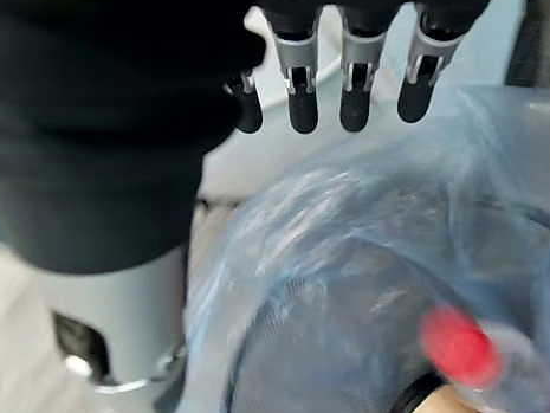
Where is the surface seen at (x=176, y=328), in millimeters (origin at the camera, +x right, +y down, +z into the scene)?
(-25, 31, 97)

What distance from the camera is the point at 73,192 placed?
0.213 feet

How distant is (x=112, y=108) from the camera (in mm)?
59

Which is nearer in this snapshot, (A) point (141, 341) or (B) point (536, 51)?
(A) point (141, 341)

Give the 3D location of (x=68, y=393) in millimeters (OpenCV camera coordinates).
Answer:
(-400, 362, 741)

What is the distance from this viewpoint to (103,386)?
9.3 centimetres

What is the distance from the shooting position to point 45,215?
0.067 metres

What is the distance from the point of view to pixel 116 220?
0.069 meters

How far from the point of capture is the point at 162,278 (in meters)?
0.084

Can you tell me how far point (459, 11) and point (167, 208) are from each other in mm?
75

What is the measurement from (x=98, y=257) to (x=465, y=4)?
0.090m

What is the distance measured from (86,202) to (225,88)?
0.033 m

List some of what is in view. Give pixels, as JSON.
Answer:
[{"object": "blue plastic bag", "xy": [315, 231]}, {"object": "red cap", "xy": [459, 346]}]

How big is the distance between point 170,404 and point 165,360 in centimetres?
1.8

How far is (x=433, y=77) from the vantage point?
0.132 metres

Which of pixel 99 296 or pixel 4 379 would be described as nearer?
pixel 99 296

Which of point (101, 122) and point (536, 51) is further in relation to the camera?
point (536, 51)

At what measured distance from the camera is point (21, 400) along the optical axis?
80.6 centimetres
